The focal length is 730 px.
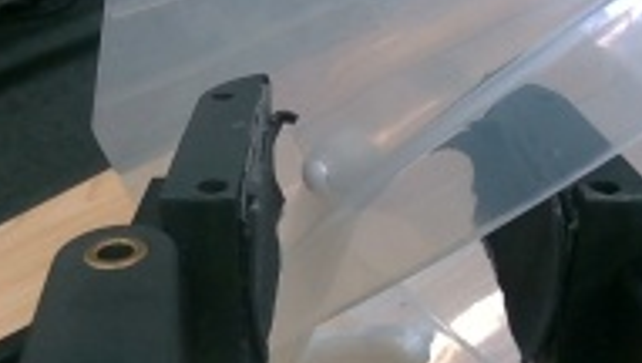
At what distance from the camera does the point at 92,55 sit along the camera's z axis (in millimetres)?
1812

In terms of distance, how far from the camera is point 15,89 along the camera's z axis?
1.72 m

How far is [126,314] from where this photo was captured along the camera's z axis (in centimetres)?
6.5

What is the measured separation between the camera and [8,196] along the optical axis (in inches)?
56.77

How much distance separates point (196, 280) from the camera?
0.260 feet

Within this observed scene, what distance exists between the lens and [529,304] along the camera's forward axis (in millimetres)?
89

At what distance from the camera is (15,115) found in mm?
1634

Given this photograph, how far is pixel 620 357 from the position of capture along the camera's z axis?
0.08m

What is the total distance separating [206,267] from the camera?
79 millimetres
